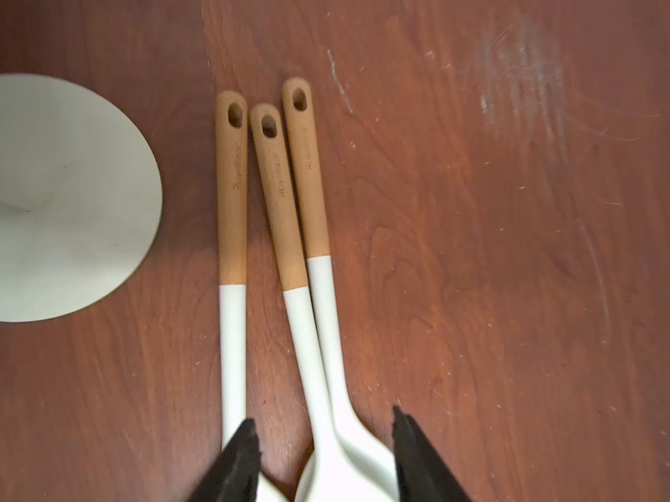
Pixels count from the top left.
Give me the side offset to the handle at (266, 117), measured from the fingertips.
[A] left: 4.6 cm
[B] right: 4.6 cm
A
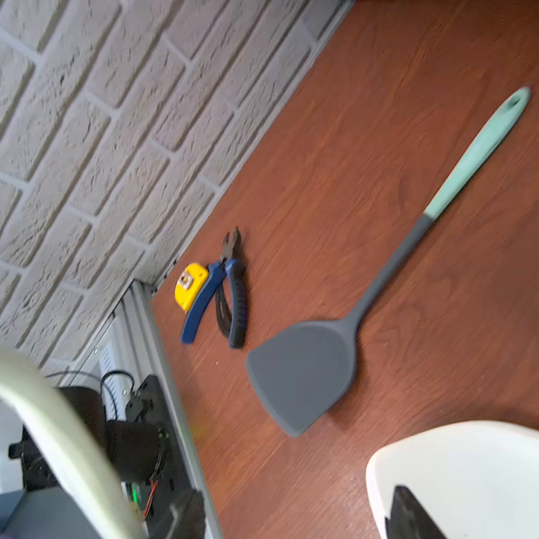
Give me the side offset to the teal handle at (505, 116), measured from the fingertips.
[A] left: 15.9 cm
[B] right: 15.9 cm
B
